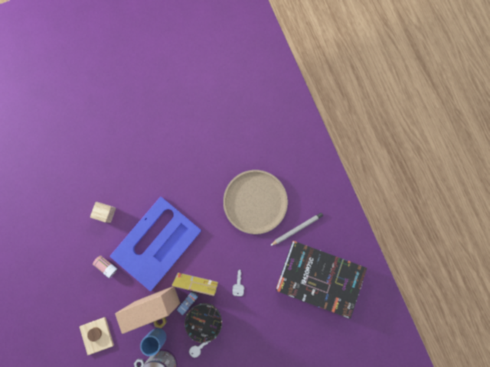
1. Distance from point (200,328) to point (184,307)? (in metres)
0.061 metres
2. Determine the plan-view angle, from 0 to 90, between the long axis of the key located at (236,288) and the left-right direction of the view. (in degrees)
85°
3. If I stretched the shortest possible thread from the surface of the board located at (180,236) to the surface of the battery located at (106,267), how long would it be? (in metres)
0.011 metres
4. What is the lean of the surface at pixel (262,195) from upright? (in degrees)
90°
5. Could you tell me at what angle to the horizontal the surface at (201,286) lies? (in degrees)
62°
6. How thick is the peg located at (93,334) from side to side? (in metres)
0.029 metres
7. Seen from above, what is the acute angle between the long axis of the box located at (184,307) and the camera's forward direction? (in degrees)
40°
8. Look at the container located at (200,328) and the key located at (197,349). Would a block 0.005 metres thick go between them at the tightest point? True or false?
true
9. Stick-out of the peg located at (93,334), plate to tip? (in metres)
0.012 metres
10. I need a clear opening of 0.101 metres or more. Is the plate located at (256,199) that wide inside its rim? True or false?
true
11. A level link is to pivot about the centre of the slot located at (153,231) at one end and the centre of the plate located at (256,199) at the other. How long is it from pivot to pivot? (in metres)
0.248 metres
